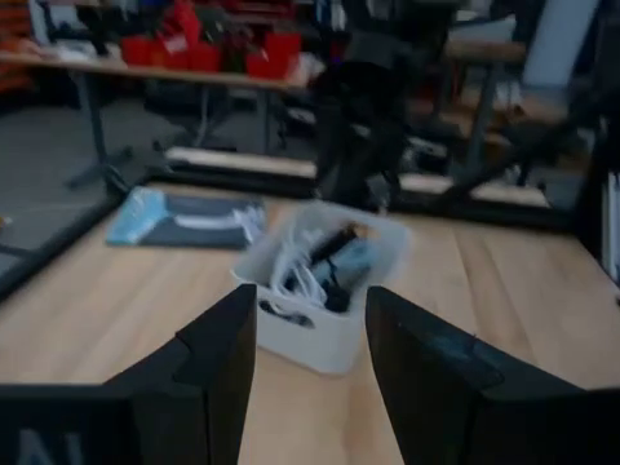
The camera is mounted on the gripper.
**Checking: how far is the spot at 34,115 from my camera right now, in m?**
4.205

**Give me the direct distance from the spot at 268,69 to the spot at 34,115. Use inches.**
129.9

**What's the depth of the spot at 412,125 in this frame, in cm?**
41.8

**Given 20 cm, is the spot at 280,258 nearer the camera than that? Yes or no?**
No

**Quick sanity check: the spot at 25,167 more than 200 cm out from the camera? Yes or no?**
Yes

